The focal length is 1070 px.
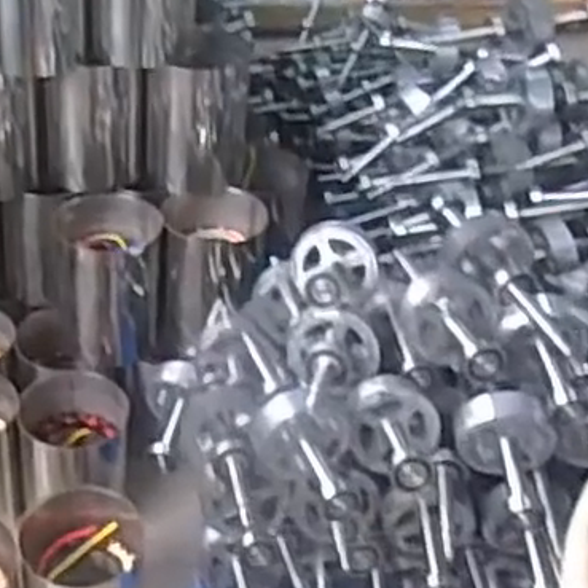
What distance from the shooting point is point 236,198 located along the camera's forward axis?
48.77 inches

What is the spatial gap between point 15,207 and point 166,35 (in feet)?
0.90

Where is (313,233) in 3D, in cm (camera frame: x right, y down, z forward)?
(1.7, -5.6, 98.5)

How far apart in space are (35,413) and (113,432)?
89 mm

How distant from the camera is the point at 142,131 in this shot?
1.21 meters

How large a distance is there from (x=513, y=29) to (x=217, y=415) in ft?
2.17

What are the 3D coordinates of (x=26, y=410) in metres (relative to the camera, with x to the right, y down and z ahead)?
(-0.292, 0.127, 1.154)

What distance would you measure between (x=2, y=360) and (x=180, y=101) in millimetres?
370

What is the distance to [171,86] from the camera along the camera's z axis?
117.4cm

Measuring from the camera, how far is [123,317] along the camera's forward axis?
1196 mm

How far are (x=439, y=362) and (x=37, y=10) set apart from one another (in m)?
0.54

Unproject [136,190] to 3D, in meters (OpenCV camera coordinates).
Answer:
(-0.185, -0.121, 1.238)

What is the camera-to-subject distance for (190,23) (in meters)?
1.14

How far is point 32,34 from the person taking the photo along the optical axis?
1.09 metres

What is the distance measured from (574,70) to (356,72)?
0.40 meters

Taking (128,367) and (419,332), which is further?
(128,367)

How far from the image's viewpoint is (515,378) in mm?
937

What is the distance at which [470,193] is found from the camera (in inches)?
48.90

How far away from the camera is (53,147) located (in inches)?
46.76
